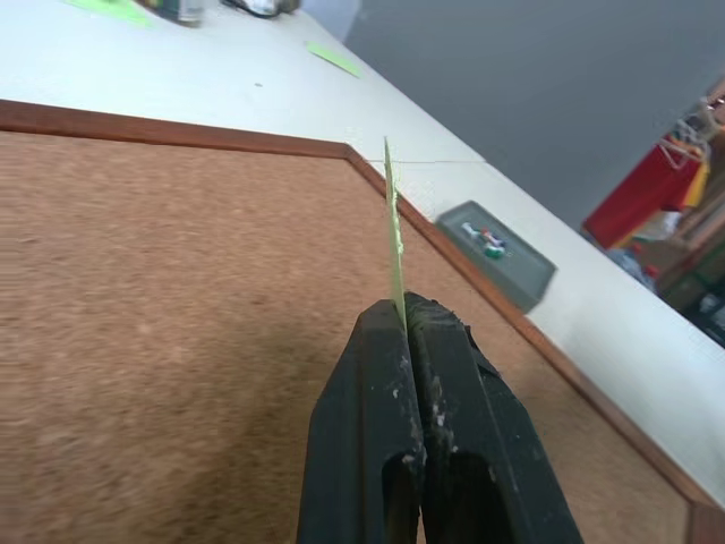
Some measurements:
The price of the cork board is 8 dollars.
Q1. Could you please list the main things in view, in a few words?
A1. Cork board, gripper, sticky notes, grey tray, white table

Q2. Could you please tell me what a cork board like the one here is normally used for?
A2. A cork board is normally used for pinning up notes and papers.

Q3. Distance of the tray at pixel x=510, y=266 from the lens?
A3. The tray at pixel x=510, y=266 has a depth from the camera of 13.8 inches.

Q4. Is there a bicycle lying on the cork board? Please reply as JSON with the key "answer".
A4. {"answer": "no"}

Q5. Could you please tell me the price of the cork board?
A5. The cork board's price is 8 dollars.

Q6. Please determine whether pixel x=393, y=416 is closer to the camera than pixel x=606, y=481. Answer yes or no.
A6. yes

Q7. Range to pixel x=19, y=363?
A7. Measured from the camera, pixel x=19, y=363 is 4.2 inches away.

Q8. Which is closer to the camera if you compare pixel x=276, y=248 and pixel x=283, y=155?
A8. Weighing pixel x=276, y=248 against pixel x=283, y=155 for camera distance, the nearer is pixel x=276, y=248.

